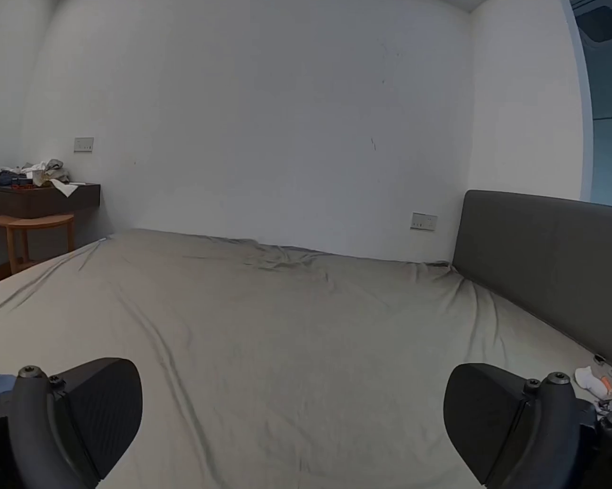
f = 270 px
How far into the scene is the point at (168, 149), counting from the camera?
1.34 metres

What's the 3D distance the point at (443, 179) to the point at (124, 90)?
2.05 metres

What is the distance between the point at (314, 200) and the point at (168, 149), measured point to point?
0.89 metres

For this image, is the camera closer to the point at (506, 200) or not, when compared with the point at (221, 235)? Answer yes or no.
yes

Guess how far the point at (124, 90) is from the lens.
1.22 metres

